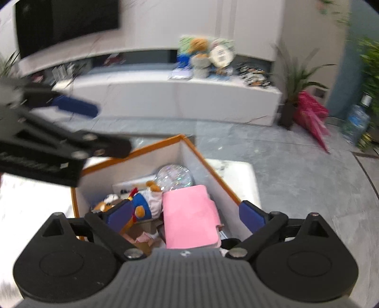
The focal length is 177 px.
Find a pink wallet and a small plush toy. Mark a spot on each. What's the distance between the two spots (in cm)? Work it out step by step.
Pink wallet: at (189, 213), depth: about 24.1 cm
Small plush toy: at (144, 204), depth: about 25.2 cm
Offset across the image: about 6.8 cm
Depth offset = 25.2 - 24.1 = 1.1 cm
Total distance = sqrt(offset across the image^2 + depth offset^2) = sqrt(6.8^2 + 1.1^2) = 6.9 cm
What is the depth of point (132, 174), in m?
0.313
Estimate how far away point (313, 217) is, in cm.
7.3
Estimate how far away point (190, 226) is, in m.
0.226
